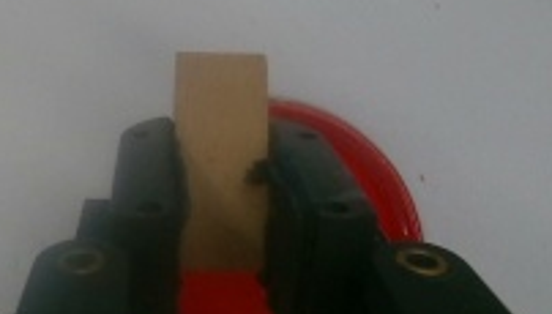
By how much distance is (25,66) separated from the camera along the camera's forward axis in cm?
16.3

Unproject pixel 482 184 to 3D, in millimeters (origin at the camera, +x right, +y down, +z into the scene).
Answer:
(61, 8, 193)

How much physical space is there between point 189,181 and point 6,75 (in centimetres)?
9.6

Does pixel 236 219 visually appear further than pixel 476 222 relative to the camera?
No

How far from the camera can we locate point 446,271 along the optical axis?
2.98 inches

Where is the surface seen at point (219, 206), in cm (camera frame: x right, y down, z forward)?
(-0.9, 0.8, 9.6)

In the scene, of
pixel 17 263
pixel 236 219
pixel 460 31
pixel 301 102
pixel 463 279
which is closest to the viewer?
pixel 463 279

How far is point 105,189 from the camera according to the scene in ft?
0.52

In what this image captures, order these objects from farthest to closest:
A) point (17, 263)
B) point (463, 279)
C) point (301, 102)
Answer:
point (301, 102), point (17, 263), point (463, 279)

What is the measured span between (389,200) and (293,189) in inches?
3.31

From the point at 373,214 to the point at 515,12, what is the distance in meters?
0.17

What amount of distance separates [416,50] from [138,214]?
147mm

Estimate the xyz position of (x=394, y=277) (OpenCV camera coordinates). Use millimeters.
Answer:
(13, 14, 73)

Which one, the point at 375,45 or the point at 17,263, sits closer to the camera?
the point at 17,263

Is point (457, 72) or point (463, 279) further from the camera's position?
point (457, 72)

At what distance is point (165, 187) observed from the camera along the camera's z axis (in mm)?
82

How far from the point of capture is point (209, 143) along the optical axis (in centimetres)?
9.6

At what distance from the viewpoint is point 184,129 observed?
96mm

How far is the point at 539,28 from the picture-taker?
0.22 metres

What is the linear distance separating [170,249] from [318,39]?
0.13 meters

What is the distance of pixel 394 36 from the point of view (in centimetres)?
20.2

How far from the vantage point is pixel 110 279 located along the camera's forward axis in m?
0.07

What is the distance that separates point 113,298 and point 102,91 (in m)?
0.11
